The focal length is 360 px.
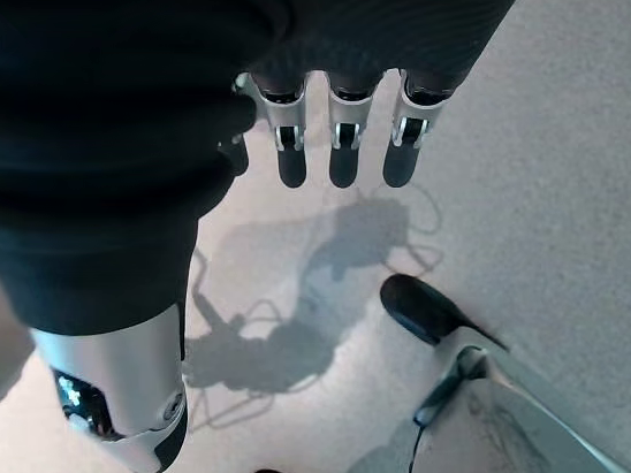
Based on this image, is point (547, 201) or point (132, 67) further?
point (547, 201)

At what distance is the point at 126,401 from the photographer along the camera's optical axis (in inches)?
6.66

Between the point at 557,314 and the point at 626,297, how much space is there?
3.43 inches

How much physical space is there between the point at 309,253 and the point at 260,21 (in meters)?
0.502

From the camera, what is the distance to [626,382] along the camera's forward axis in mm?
480

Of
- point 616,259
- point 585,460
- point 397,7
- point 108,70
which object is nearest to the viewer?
point 108,70

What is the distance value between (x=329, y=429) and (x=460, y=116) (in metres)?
0.502

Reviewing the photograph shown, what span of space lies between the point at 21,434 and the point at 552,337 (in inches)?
35.43

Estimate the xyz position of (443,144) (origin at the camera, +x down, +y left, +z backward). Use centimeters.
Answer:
(-13.3, -18.8, -55.0)

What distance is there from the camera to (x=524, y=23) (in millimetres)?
549

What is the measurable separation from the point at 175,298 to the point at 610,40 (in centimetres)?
67.2

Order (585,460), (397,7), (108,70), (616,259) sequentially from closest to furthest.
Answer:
1. (108,70)
2. (397,7)
3. (585,460)
4. (616,259)

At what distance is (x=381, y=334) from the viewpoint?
538 mm

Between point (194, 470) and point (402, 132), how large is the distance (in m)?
0.621

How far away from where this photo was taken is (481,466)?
0.127 metres

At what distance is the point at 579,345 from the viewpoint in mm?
496

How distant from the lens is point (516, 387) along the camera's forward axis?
0.167m

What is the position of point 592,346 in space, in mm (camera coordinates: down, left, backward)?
(149, -372, -493)

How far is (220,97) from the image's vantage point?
0.076 m

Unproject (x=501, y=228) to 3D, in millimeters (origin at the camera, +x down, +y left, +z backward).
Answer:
(-10, -264, -528)

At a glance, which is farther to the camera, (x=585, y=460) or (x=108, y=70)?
(x=585, y=460)

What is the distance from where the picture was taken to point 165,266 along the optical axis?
122 millimetres

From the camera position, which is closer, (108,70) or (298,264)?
(108,70)
